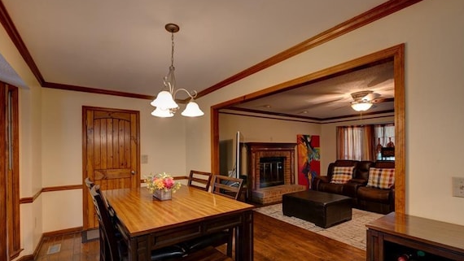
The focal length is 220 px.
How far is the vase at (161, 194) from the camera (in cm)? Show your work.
Opposite edges: (152, 194), (172, 195)
True size ≈ 17.9 cm
Size in the image = sqrt((172 - 152)^2 + (195 - 194)^2) = 20 px
Depth = focal length * true size / size in the image = 220 * 17.9 / 20 = 196.9 cm
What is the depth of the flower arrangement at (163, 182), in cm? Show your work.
Opposite edges: (145, 183), (181, 182)
True size ≈ 33.4 cm
Size in the image = sqrt((181 - 145)^2 + (183 - 182)^2) = 36 px
Depth = focal length * true size / size in the image = 220 * 33.4 / 36 = 204.1 cm
